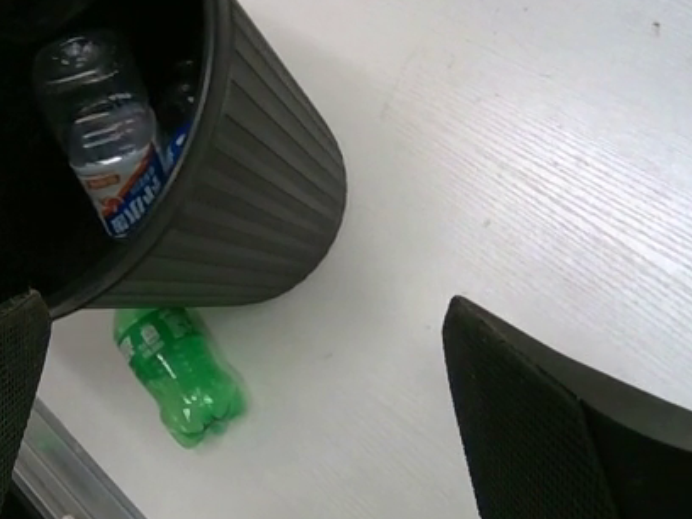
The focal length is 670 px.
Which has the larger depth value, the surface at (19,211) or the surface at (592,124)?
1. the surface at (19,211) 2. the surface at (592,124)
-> 2
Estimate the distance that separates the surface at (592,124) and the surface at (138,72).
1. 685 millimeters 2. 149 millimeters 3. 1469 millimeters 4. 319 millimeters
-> 4
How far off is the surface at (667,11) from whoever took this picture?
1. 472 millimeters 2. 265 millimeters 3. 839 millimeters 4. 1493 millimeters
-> 1
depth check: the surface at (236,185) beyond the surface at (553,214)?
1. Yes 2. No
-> 2
